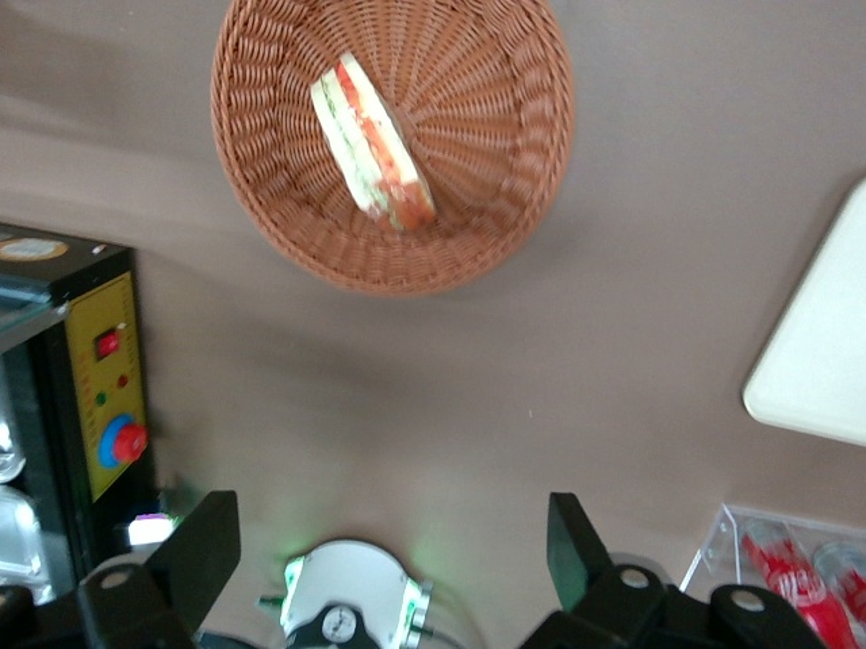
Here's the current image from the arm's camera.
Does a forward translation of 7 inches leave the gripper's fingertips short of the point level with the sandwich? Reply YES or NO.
YES

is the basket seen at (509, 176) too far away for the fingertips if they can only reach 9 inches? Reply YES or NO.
YES

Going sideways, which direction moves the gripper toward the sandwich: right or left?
left

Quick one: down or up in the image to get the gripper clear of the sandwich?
down

